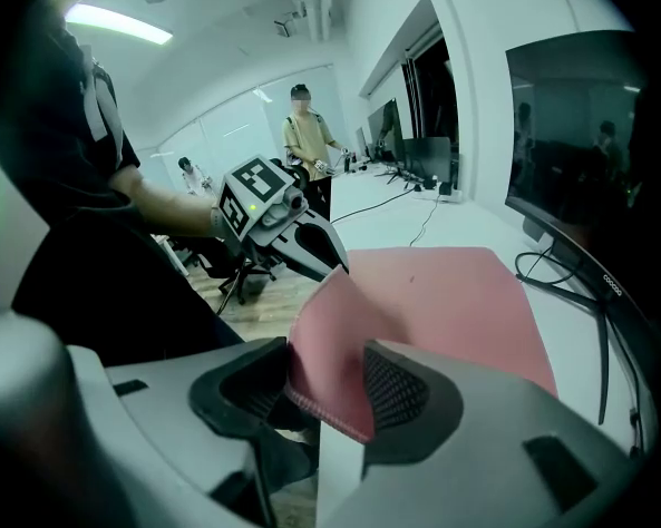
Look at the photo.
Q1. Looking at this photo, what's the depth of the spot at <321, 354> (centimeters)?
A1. ~9.4 cm

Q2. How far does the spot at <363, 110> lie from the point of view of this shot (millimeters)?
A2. ~2012 mm

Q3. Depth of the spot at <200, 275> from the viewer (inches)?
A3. ~87.5 in

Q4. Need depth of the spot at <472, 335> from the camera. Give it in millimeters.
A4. ~208 mm

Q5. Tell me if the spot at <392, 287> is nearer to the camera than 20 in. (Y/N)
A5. Y

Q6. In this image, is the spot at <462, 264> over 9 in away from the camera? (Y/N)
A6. Y

